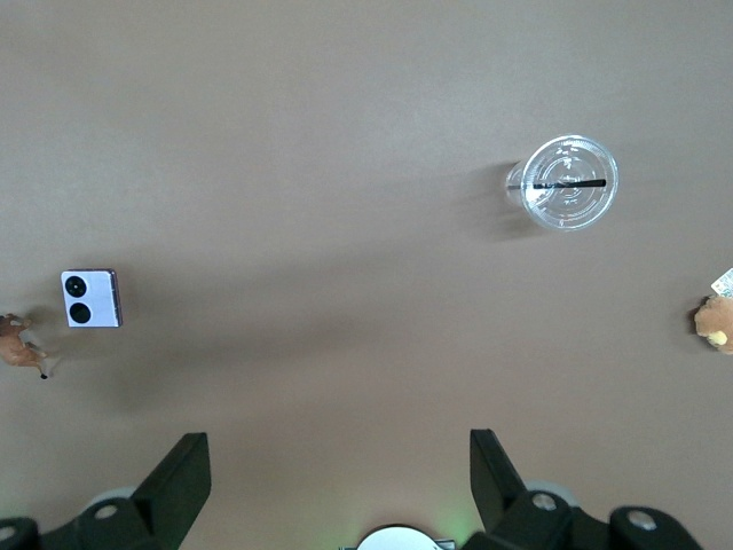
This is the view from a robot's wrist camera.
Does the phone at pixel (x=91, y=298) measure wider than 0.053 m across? Yes
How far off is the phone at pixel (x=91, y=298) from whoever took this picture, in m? 0.633 m
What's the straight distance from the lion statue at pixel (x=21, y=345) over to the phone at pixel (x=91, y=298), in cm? 12.5 cm
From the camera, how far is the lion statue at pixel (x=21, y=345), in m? 0.637 m
